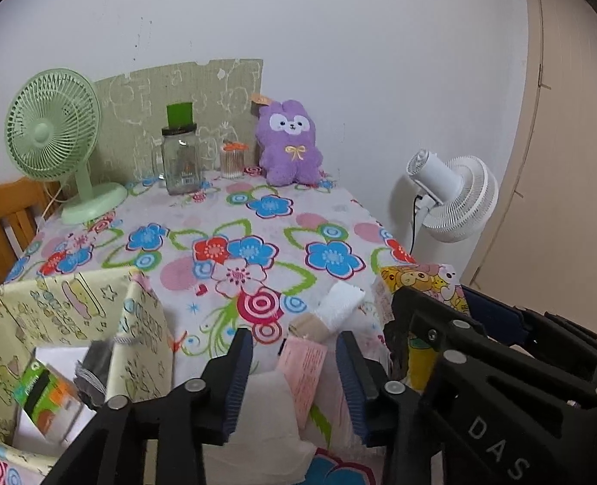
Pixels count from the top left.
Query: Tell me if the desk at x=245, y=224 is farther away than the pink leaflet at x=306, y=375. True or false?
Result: True.
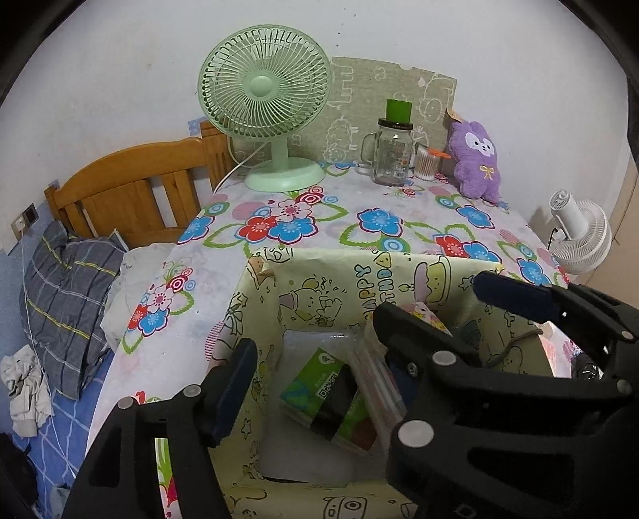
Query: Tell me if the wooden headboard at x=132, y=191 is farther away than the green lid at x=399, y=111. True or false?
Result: True.
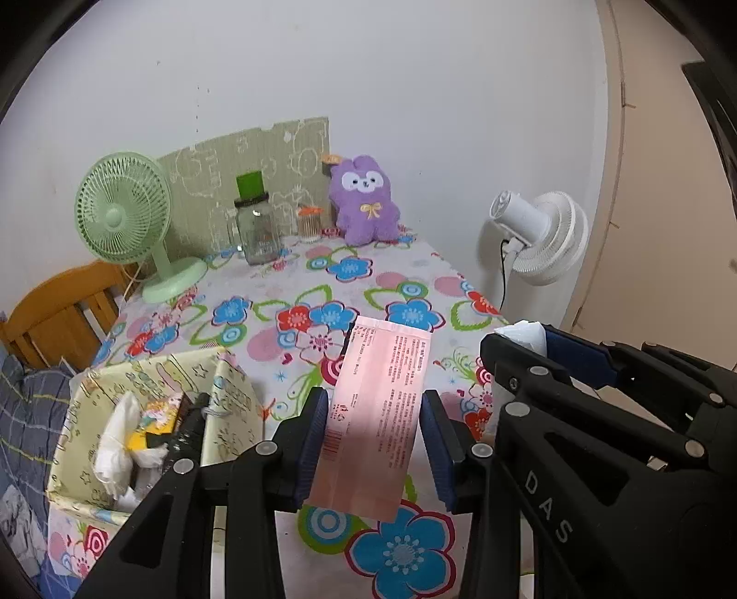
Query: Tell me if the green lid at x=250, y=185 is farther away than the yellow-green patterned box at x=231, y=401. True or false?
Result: True.
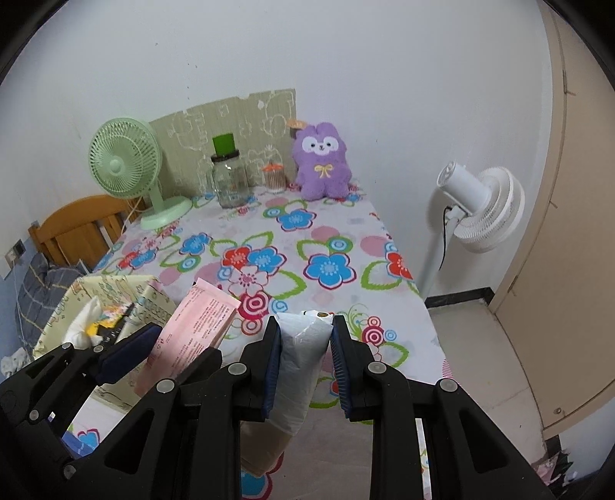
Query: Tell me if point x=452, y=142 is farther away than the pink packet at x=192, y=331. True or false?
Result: True.
